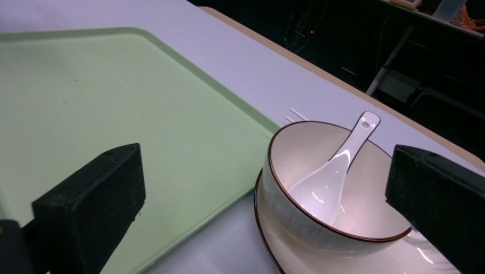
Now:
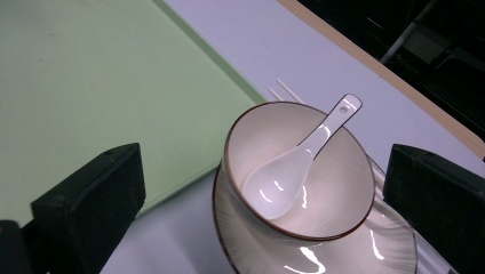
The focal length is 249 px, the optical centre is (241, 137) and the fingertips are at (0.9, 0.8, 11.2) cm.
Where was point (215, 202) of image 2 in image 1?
[259, 222]
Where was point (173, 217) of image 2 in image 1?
[212, 245]
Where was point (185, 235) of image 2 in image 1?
[227, 263]
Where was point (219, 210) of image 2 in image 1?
[264, 230]
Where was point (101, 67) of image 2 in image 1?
[123, 107]
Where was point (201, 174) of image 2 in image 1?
[234, 199]
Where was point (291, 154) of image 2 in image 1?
[324, 169]
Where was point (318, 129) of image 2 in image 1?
[346, 144]
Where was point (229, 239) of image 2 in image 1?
[279, 260]
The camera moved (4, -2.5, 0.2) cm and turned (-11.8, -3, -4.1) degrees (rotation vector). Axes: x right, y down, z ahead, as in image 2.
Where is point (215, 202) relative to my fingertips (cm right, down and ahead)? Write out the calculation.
In image 1: (259, 222)
Lens distortion: small
Without the rotation = (259, 222) rotated by (11.8, 3, 4.1) degrees = (267, 170)
Parallax in x = 267 − 215 = 52 px
Pixels from centre = 267 − 241 = 26 px
Depth = (focal length × move right − pixels from centre × move ahead) / parallax = (249 × 4 − 26 × 0.2) / 52 = (996 − 5.2) / 52 = 990.8 / 52 = 19.1 cm
Right of the camera = (x − centre x) × depth / focal length = (215 − 241) × 19.1 / 249 = -2.0 cm
Down from the camera = (y − centre y) × depth / focal length = (202 − 137) × 19.1 / 249 = 5.0 cm
Offset = (right, down, depth) − fingertips = (-2.0, 5.0, 19.1) − (0.9, 0.8, 11.2) = (-2.9, 4.2, 7.9) cm
If I closed now, would that point be between the fingertips? no
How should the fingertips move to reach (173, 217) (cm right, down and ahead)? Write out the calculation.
In image 1: (212, 245)
Lens distortion: small
Without the rotation = (212, 245) rotated by (11.8, 3, 4.1) degrees = (221, 186)
Parallax in x = 221 − 173 = 48 px
Pixels from centre = 221 − 241 = -20 px
Depth = (focal length × move right − pixels from centre × move ahead) / parallax = (249 × 4 − (-20) × 0.2) / 48 = (996 − (-4)) / 48 = 1000 / 48 = 20.8 cm
Right of the camera = (x − centre x) × depth / focal length = (173 − 241) × 20.8 / 249 = -5.7 cm
Down from the camera = (y − centre y) × depth / focal length = (217 − 137) × 20.8 / 249 = 6.7 cm
Offset = (right, down, depth) − fingertips = (-5.7, 6.7, 20.8) − (0.9, 0.8, 11.2) = (-6.6, 5.9, 9.6) cm
If I closed now, would that point be between the fingertips? no
